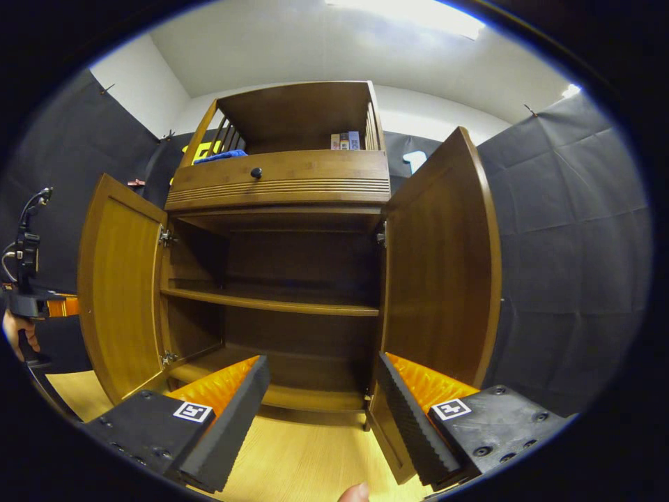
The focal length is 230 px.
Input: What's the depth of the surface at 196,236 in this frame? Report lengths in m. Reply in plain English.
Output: Roughly 0.606 metres from the viewpoint.
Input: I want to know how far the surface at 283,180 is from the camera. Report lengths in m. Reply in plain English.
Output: About 0.452 metres.
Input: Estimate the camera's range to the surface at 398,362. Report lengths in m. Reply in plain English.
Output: 0.123 metres, roughly.
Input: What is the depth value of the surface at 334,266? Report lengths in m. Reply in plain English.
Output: Close to 0.800 metres.
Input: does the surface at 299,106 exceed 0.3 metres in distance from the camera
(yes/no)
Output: yes
